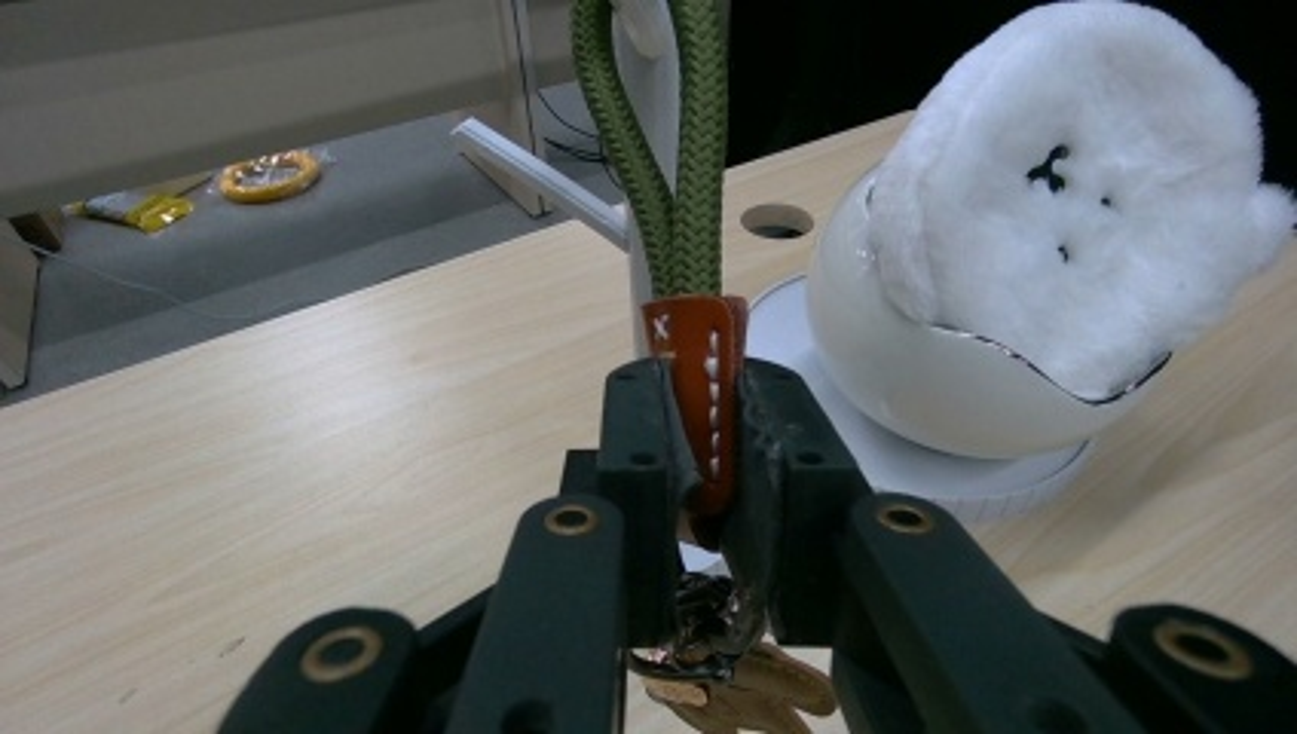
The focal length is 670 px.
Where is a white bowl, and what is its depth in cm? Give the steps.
Location: (934, 380)
Edge pixels: (810, 260), (1091, 434)
Size in the image = sqrt((1091 - 810)^2 + (434 - 260)^2) = 331 px
Real size ≈ 11.8 cm
Distance = focal length * real size / size in the image = 670 * 11.8 / 331 = 23.9 cm
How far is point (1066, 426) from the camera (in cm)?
22.7
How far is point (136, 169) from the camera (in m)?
1.264
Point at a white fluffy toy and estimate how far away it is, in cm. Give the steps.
Location: (1078, 215)
Edge pixels: (949, 72), (1206, 329)
Size in the image = sqrt((1206 - 949)^2 + (329 - 72)^2) = 363 px
Real size ≈ 12.9 cm
Distance = focal length * real size / size in the image = 670 * 12.9 / 363 = 23.8 cm
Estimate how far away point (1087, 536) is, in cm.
26.1
